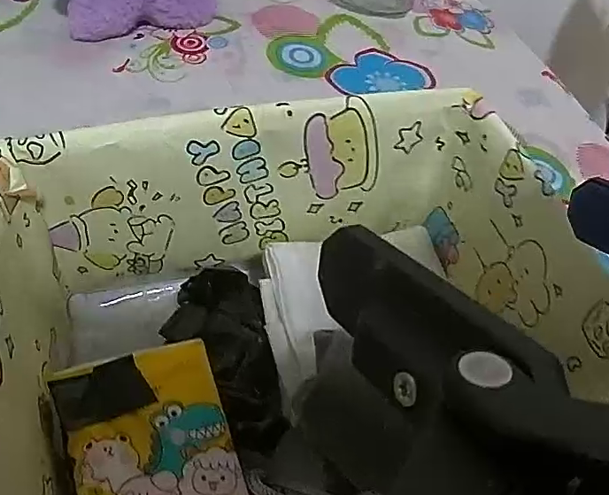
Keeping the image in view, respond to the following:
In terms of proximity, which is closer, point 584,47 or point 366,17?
point 366,17

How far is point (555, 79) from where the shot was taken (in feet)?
1.406

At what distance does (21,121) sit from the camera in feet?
1.001

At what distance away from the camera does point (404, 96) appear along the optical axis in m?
0.207

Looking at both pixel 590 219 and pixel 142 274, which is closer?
pixel 590 219

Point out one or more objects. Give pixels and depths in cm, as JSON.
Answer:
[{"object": "yellow cartoon packet", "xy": [165, 471], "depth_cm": 14.7}, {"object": "yellow cartoon-print box", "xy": [365, 139], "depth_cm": 21.1}]

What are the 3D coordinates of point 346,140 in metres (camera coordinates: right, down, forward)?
(0.017, -0.041, 0.207)

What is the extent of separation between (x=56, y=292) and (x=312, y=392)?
0.390 feet

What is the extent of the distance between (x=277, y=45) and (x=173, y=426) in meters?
0.316

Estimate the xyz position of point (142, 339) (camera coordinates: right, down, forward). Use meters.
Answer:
(-0.068, 0.040, 0.224)

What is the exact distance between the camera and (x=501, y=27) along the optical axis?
18.55 inches

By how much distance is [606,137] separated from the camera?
389mm

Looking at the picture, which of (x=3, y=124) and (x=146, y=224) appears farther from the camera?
(x=3, y=124)

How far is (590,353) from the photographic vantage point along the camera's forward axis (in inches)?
6.61

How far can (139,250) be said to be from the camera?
21.1 cm

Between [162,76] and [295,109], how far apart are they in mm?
196

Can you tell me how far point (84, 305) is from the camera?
22.4 cm

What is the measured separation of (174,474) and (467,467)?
0.116 m
